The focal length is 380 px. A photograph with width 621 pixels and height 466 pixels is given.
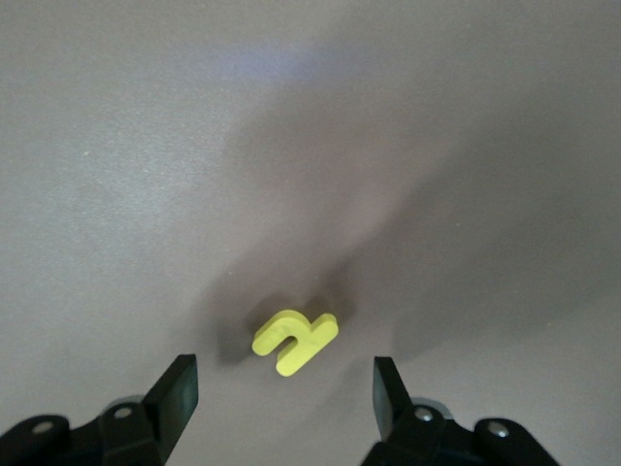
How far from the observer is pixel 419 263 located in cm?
16.0

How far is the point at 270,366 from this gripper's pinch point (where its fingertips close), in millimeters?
11

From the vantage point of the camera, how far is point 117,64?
0.453 ft

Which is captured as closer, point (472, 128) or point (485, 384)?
point (472, 128)

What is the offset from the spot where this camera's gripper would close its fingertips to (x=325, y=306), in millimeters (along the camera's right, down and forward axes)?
(16, -28, 0)

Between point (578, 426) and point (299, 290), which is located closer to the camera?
point (299, 290)

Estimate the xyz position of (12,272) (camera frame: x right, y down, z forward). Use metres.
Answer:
(-0.127, 0.016, 0.157)

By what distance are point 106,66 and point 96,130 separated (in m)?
0.024

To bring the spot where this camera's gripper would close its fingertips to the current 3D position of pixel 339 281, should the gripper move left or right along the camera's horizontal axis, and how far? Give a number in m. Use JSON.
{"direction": "right", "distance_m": 0.022}

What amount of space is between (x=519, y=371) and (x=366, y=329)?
76 mm

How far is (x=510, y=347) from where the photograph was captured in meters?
0.171

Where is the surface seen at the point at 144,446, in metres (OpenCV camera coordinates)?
(-0.041, 0.052, 0.091)

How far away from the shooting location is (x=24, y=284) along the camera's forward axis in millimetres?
159

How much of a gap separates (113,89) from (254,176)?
6.2 centimetres

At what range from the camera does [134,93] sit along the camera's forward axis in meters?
0.141

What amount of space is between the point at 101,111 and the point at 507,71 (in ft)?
0.510

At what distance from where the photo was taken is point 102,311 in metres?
0.163

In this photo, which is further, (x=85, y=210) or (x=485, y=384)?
(x=485, y=384)

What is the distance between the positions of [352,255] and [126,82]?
11.1cm

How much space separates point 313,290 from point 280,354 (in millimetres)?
33

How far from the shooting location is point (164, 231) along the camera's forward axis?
0.507 feet

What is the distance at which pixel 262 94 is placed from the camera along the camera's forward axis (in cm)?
14.2

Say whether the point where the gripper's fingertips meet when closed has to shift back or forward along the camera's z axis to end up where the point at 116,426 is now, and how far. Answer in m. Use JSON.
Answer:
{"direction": "back", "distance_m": 0.059}

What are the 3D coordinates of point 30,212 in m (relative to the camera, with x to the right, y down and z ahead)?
(-0.115, -0.009, 0.151)

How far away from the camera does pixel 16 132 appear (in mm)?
144
